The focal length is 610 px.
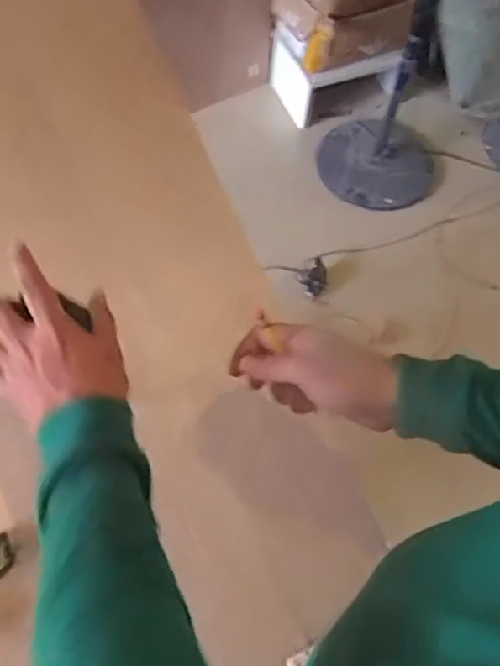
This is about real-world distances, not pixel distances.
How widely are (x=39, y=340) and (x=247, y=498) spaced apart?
0.25 metres

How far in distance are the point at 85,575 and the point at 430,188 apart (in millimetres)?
1769

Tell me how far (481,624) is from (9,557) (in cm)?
39.9

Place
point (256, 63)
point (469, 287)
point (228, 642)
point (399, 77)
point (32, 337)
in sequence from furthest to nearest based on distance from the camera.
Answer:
point (256, 63) → point (469, 287) → point (399, 77) → point (228, 642) → point (32, 337)

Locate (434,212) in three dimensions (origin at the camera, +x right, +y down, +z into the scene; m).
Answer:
(0.561, -0.367, 1.850)

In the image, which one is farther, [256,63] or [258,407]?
[256,63]

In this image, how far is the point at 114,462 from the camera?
42.4 cm

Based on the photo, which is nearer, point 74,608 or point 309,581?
point 74,608

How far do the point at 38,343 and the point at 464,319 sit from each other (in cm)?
159.0

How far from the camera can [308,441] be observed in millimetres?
600

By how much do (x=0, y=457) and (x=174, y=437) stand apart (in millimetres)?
160

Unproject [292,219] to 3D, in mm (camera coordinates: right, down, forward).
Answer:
(122, -326, 1733)

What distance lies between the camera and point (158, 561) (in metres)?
0.39

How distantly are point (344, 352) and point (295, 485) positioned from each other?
17.4cm

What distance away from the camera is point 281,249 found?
67.99 inches

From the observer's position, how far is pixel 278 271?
1.76m

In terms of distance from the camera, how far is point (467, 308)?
1.84m

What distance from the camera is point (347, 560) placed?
58.5 centimetres

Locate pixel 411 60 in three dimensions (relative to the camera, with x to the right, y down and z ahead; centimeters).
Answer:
(41.1, -69.9, 153.9)

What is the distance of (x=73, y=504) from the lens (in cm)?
38.3

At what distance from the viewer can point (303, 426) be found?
23.60 inches

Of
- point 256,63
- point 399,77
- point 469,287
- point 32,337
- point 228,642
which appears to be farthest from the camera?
point 256,63
